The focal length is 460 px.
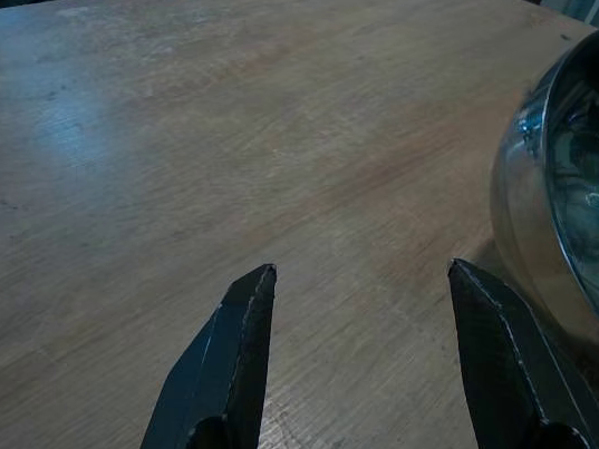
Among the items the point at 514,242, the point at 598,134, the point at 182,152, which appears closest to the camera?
the point at 514,242

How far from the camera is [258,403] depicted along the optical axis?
8.4cm

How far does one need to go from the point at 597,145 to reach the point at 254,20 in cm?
34.9

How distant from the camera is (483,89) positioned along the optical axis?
0.40 m

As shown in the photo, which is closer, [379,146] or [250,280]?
[250,280]

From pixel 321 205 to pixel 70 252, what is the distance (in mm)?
136

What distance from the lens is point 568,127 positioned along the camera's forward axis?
0.22 m

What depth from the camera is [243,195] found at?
0.896 ft

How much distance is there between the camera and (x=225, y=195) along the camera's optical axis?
0.27 m

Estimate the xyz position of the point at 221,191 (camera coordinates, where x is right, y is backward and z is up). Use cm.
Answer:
(-4.7, -27.5, 2.0)

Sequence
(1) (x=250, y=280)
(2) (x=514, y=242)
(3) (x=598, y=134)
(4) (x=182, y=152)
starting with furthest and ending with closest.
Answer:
(4) (x=182, y=152), (3) (x=598, y=134), (2) (x=514, y=242), (1) (x=250, y=280)

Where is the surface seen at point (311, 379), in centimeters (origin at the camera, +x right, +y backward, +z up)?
(0.5, -19.3, -6.6)

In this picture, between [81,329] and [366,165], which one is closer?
[81,329]

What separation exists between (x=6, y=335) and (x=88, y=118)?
17.1cm

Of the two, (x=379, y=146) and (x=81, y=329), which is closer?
(x=81, y=329)

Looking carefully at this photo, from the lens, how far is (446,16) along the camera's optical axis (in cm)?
51.7

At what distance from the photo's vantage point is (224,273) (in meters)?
0.23

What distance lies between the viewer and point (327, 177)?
288 millimetres

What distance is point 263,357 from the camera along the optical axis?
92mm

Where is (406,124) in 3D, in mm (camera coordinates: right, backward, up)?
(82, -343, 77)

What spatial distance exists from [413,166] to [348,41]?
0.639ft

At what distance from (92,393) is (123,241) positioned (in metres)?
0.08

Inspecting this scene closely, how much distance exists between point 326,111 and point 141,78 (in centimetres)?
14.9
